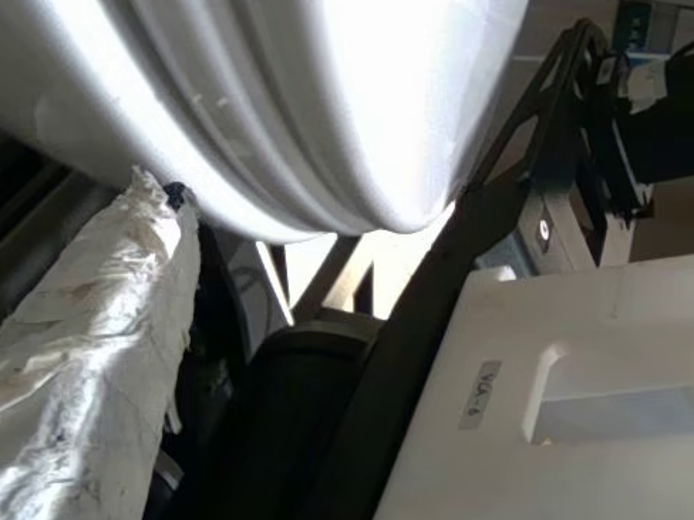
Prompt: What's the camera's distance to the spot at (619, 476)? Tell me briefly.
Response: About 32.6 centimetres from the camera.

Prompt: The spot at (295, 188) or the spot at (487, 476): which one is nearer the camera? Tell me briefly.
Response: The spot at (295, 188) is nearer the lens.

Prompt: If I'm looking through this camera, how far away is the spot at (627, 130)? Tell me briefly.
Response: It's 60.5 centimetres away.

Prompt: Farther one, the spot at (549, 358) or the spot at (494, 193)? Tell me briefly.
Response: The spot at (494, 193), by depth.

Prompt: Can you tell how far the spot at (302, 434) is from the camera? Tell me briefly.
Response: I'd estimate 46.0 centimetres.

